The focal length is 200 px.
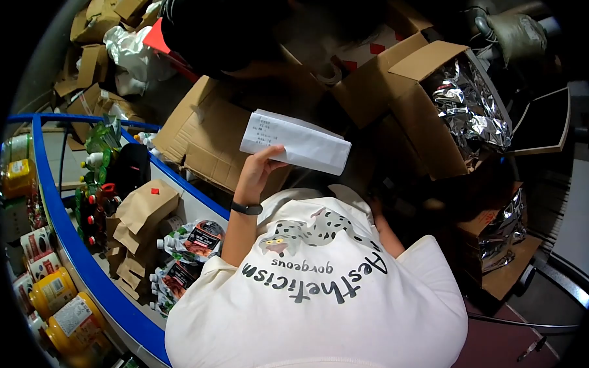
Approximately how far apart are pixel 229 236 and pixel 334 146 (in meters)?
0.284

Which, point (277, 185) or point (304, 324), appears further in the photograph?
point (277, 185)

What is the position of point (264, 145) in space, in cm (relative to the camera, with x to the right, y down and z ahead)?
(-6.1, -7.6, 39.0)

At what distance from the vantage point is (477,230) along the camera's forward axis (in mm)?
476

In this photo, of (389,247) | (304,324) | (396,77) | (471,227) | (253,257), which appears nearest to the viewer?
(304,324)

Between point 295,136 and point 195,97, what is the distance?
2.538ft

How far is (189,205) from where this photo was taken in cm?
70.0

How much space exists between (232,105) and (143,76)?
0.951m

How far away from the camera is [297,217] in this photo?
1.285 ft

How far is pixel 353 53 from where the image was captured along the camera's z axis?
2.791ft

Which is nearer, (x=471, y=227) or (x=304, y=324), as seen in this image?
(x=304, y=324)

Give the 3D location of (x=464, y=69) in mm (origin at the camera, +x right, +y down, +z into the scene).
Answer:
(550, -391, 393)

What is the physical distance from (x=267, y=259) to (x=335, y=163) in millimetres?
234

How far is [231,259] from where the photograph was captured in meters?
0.387

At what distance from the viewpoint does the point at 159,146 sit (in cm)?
81.2

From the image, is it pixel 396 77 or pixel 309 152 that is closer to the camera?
pixel 309 152

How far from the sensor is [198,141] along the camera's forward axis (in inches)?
29.81

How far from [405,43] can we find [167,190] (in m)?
1.186

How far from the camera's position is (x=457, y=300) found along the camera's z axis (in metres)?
0.167

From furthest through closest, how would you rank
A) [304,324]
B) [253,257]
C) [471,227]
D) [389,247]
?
[471,227], [389,247], [253,257], [304,324]

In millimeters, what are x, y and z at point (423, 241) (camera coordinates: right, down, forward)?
(256, 113, 326)

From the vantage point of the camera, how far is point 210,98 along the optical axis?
815 mm

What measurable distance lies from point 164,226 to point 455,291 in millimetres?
861
